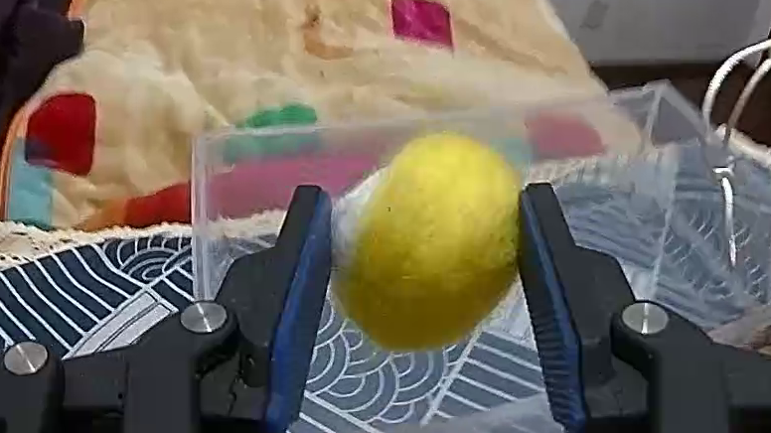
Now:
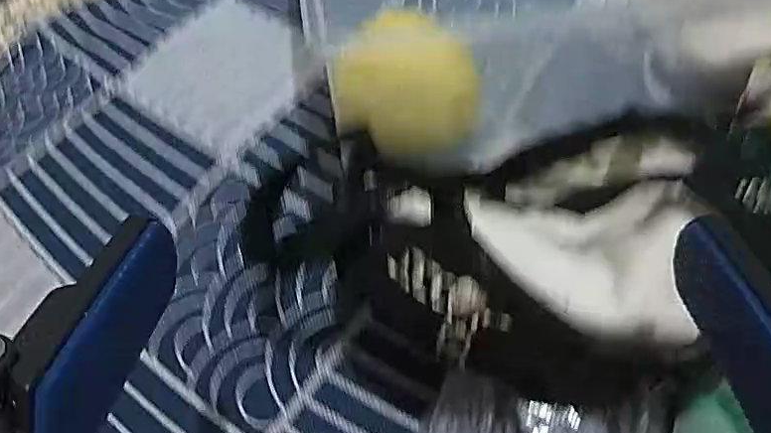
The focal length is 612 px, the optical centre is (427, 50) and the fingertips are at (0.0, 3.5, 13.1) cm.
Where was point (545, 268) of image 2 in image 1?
out of view
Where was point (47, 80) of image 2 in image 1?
out of view
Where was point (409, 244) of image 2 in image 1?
out of view
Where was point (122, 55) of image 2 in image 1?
[45, 328]
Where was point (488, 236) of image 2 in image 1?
out of view
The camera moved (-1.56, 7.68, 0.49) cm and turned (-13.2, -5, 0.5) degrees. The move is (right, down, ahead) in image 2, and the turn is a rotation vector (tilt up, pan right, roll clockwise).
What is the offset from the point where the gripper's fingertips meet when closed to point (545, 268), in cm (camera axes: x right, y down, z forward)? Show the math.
In image 1: out of view, so can't triangulate
Estimated depth ≈ 13.7 cm
Right of the camera ≈ 2.8 cm
Down from the camera ≈ 5.2 cm
Offset = (right, down, depth) − fingertips = (2.8, 5.2, 13.7) − (0.0, 3.5, 13.1) = (2.8, 1.7, 0.6) cm
Between the fingers? maybe
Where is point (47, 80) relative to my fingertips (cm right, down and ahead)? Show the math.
In image 1: out of view, so can't triangulate
Estimated depth ≈ 24.3 cm
Right of the camera ≈ -17.6 cm
Down from the camera ≈ 1.4 cm
Offset = (right, down, depth) − fingertips = (-17.6, 1.4, 24.3) − (0.0, 3.5, 13.1) = (-17.6, -2.1, 11.2) cm
Between the fingers? no
